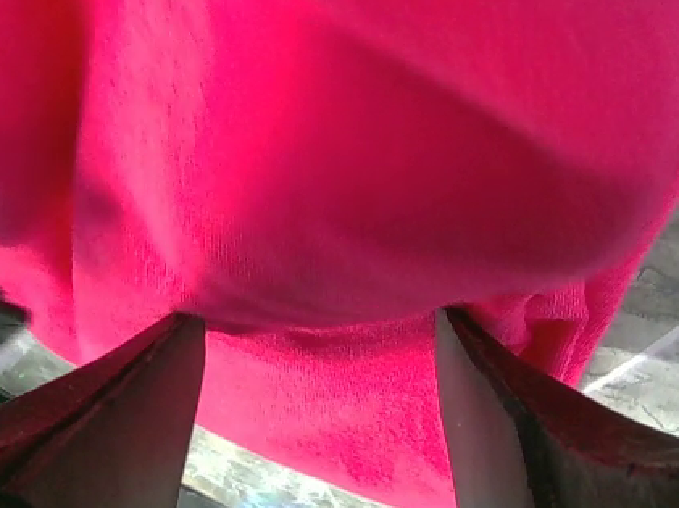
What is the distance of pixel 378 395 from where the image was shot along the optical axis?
0.158m

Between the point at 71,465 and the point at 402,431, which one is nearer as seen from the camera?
the point at 71,465

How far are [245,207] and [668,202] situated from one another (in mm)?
73

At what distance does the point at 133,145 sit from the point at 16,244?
0.069 m

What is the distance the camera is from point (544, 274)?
0.364ft

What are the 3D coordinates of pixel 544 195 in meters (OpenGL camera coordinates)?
(0.033, 0.009, -0.101)

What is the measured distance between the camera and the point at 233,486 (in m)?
0.384

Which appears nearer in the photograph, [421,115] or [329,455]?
[421,115]

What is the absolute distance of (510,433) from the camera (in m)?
0.081

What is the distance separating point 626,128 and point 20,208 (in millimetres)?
141

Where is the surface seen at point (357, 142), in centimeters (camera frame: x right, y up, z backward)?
(0.3, 1.9, -10.8)

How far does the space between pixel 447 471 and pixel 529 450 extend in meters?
0.099

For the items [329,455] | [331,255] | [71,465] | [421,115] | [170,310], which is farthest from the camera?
[329,455]

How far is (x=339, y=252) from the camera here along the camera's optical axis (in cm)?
12.1

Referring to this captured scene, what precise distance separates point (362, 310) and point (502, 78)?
60 millimetres

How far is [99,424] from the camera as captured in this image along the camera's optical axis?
86 mm

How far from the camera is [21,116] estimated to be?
0.139 m

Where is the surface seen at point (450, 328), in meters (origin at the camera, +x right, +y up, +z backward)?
(0.022, -0.015, -0.127)

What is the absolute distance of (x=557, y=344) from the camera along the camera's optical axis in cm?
12.8

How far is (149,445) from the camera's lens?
107mm

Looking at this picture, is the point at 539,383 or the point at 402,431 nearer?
the point at 539,383

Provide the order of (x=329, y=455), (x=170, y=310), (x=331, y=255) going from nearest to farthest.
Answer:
(x=331, y=255)
(x=170, y=310)
(x=329, y=455)

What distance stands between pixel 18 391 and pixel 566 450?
0.520 metres
